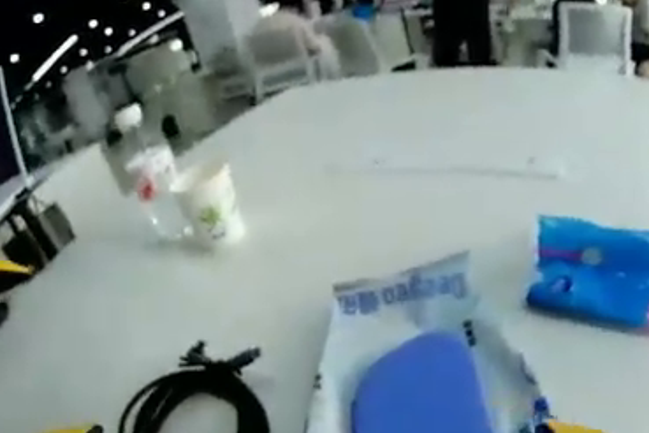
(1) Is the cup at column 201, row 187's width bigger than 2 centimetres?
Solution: yes
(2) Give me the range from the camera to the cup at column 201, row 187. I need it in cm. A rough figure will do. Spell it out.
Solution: thirty-five centimetres
